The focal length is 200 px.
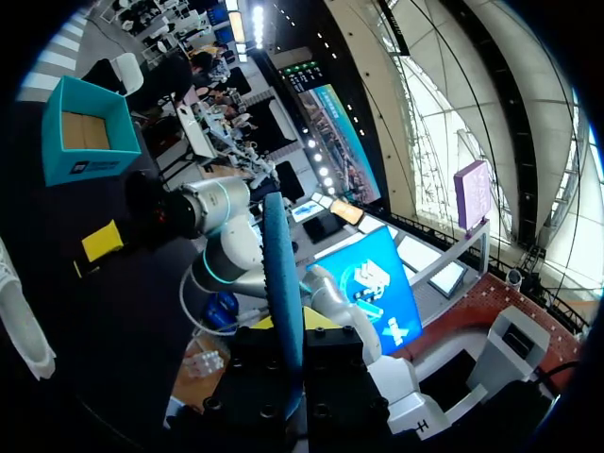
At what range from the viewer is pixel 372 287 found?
1336 millimetres

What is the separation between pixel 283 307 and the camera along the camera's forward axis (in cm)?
7.3

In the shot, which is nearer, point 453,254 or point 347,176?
point 453,254

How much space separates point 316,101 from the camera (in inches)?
213.03

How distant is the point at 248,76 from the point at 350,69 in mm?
3635

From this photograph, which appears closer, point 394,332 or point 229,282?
point 229,282

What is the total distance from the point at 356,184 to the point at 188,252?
5972 mm

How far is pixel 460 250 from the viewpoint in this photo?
162.2 centimetres

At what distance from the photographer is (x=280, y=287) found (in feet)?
0.245

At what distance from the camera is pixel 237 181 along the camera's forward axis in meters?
0.420

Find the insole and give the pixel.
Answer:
[284,264]

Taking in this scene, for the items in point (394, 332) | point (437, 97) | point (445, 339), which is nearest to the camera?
point (394, 332)

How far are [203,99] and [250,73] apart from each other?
483.3 centimetres

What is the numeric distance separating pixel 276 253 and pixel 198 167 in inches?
101.19

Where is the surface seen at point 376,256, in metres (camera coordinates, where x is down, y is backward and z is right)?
(0.175, -1.332, 0.536)

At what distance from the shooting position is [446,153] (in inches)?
165.56

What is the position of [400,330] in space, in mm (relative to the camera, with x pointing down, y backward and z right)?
(798, -1313, 806)

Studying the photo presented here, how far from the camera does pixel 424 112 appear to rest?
167.69 inches
